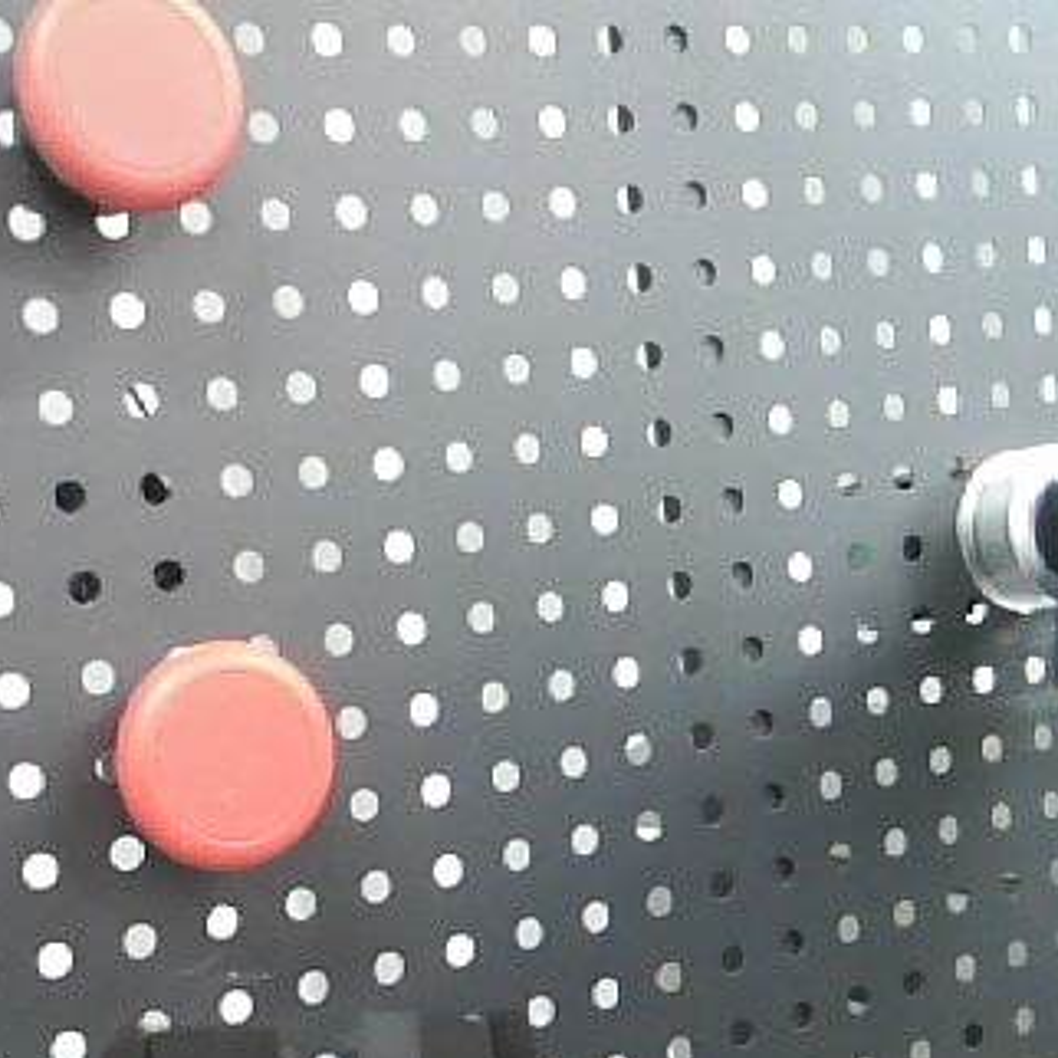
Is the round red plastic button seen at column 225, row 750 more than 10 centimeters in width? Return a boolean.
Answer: false
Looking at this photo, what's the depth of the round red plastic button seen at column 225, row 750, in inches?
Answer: 10.8 inches
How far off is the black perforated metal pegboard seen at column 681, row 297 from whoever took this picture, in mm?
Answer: 336 millimeters
